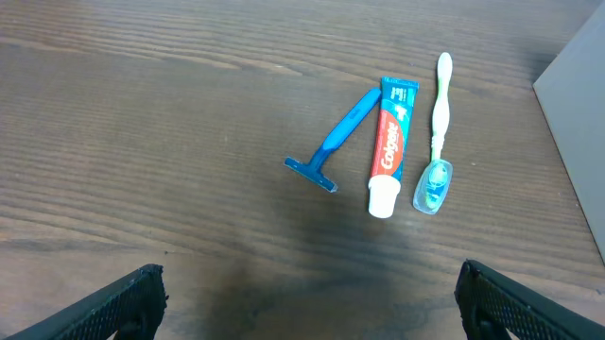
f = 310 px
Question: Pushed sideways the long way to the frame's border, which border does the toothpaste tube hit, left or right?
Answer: left

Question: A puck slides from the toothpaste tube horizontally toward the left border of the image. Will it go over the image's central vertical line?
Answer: yes

